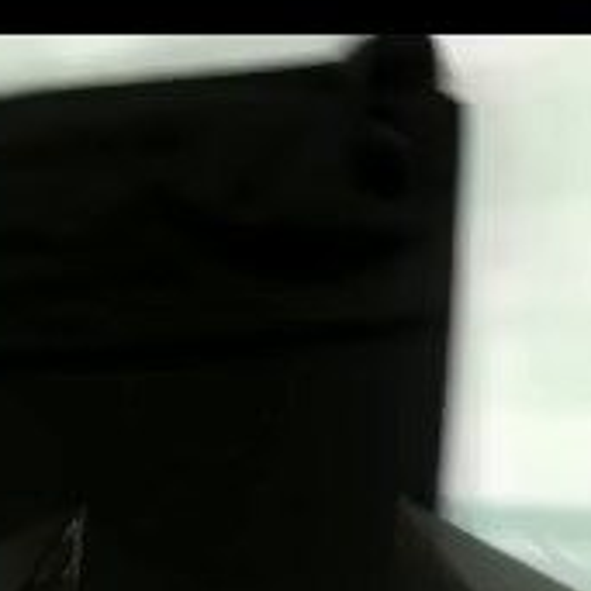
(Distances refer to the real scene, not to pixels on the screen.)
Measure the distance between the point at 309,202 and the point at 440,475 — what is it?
118 mm

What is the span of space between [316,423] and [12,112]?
0.635ft

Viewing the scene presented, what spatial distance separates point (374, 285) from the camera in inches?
12.25

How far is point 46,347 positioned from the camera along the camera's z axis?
345 mm

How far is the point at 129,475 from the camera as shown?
33.1 centimetres

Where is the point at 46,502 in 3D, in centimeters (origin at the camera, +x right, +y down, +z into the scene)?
(-11.1, 9.2, 34.1)

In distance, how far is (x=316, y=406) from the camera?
12.47 inches

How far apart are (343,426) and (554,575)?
9.9 cm

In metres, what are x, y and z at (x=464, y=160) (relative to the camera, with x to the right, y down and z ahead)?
(0.061, -0.049, 0.301)

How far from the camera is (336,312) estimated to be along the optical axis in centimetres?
31.5

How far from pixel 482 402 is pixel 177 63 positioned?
18.3 cm

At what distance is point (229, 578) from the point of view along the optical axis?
0.32m

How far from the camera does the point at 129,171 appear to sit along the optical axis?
0.34 meters

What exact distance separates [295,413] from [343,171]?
0.10 meters

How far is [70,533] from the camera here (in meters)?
0.17

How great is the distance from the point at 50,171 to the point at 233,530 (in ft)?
0.58

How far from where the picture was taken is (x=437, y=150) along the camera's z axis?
0.30 m

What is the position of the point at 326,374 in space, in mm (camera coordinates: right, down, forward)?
(12, 32, 316)
